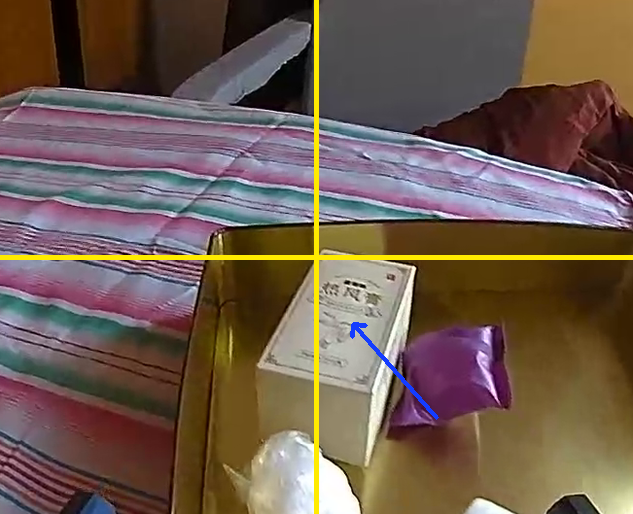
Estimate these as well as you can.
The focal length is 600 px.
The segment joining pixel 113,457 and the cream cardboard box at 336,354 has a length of 12.2cm.
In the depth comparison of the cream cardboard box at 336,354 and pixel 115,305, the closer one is the cream cardboard box at 336,354.
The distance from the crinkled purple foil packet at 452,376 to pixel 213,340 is 12.8cm.
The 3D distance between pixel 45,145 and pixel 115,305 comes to 29.8cm.
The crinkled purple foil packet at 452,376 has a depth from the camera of 27.6cm.
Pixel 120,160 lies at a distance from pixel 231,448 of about 34.8cm.
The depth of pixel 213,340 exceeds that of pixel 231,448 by 4.3cm.
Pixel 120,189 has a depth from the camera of 48.8cm.
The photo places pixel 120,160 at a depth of 53.4cm.
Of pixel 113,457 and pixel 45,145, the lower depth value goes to pixel 113,457.
